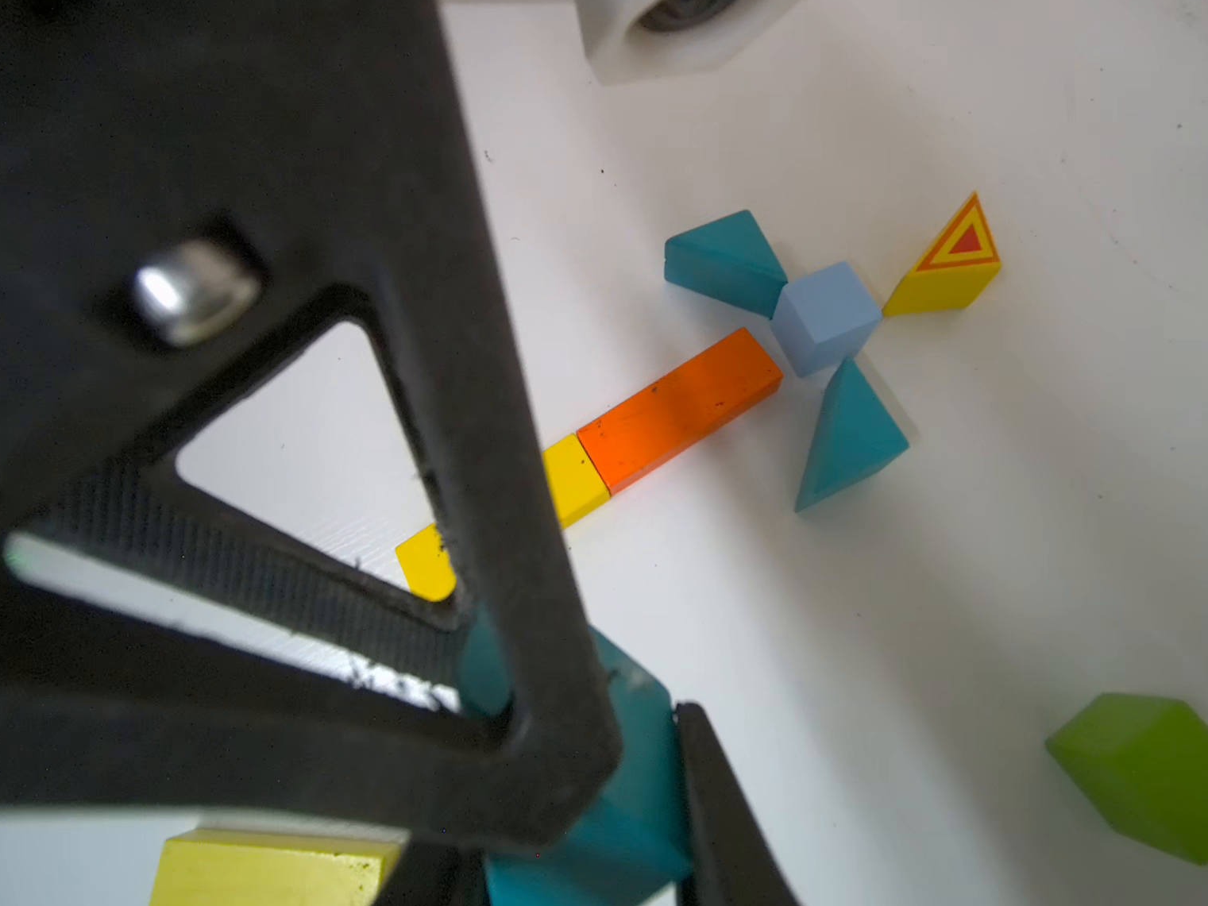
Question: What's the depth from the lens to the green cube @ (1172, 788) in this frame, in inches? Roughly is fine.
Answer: The camera is 6 in from the green cube @ (1172, 788).

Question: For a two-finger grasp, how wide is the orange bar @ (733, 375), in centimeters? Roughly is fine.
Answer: 3 cm or so.

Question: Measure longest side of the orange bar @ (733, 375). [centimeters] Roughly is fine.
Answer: About 9 cm, I think.

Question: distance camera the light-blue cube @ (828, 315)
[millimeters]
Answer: I'd say 223 mm.

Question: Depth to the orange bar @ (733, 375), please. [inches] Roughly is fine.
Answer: The camera is 9 in from the orange bar @ (733, 375).

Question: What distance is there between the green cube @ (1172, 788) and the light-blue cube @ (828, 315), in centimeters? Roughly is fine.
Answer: That's roughly 17 cm.

